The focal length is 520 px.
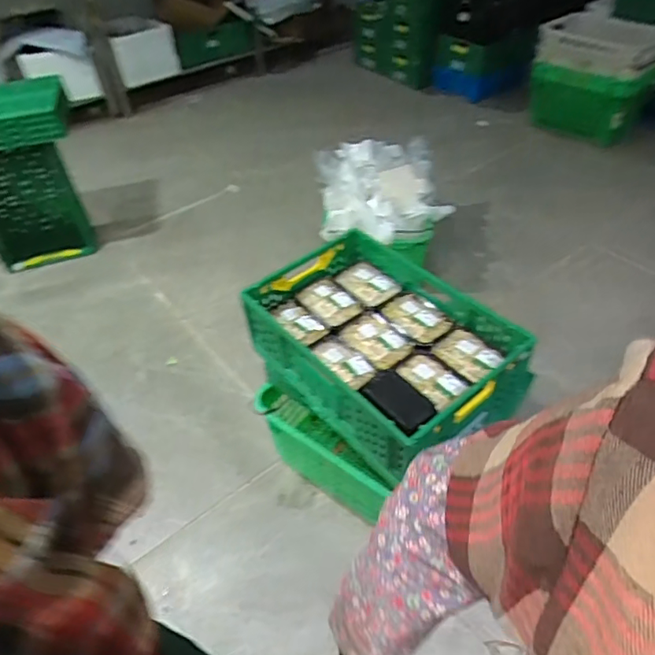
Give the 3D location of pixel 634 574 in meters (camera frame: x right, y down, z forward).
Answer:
(0.112, 0.090, 0.189)

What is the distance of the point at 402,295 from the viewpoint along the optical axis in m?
1.40

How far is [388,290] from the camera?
1.41 m

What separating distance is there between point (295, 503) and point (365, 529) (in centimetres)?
21.9

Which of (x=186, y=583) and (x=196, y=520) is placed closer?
(x=186, y=583)

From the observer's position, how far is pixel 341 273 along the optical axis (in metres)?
1.49

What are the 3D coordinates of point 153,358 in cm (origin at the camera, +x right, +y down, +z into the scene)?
(-65.5, 11.7, 195.1)

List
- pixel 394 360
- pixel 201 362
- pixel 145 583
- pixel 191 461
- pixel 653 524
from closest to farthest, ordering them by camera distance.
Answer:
pixel 653 524 < pixel 394 360 < pixel 145 583 < pixel 191 461 < pixel 201 362

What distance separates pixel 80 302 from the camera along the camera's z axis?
2189mm

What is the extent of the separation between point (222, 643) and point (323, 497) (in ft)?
1.46

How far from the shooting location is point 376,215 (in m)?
1.96

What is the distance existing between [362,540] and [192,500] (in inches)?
20.45

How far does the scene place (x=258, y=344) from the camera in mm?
1390

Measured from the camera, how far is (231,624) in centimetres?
130.9

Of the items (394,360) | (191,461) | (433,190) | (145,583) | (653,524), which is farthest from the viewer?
(433,190)

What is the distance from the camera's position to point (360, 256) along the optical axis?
1498 millimetres

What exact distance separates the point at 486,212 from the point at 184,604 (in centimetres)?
212.0

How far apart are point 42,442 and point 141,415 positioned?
61.97 inches

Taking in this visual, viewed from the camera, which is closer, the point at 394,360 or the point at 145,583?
the point at 394,360

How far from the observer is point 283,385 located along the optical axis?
4.647 feet

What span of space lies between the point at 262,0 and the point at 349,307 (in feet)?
6.31

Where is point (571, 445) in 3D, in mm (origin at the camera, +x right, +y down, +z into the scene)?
(105, 51, 223)

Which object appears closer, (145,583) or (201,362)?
(145,583)
